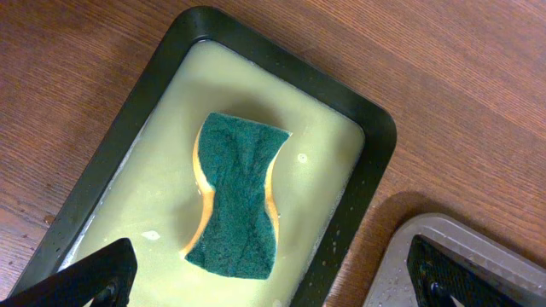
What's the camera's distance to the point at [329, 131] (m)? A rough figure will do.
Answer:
0.25 metres or so.
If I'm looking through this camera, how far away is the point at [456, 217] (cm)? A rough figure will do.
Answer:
I'd estimate 27 centimetres.
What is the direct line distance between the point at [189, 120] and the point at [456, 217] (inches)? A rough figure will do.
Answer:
11 inches or so.
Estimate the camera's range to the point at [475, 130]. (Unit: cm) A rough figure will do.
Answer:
Close to 28 centimetres.
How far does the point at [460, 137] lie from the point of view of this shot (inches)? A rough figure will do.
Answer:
The depth is 11 inches.
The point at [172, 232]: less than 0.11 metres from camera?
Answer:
No
